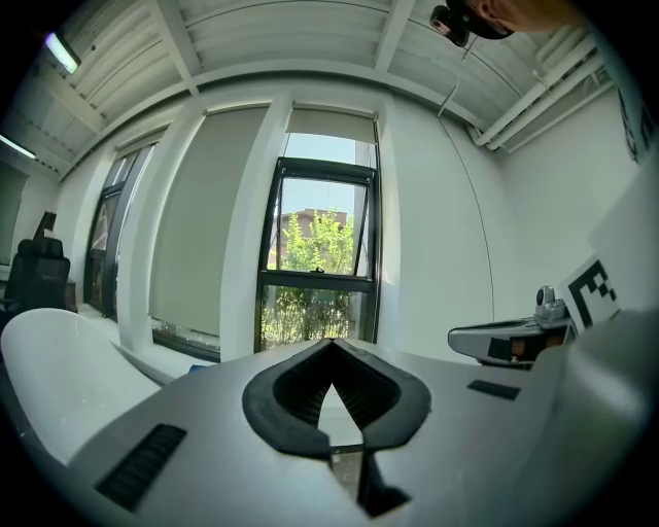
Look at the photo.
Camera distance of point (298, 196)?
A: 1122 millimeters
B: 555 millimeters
A
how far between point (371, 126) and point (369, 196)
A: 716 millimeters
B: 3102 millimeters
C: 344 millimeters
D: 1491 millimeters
A
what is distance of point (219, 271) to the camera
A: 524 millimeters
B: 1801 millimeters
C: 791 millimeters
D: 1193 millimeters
C
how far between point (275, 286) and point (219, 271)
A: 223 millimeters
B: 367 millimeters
B
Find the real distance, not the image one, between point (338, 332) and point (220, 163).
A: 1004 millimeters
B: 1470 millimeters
B
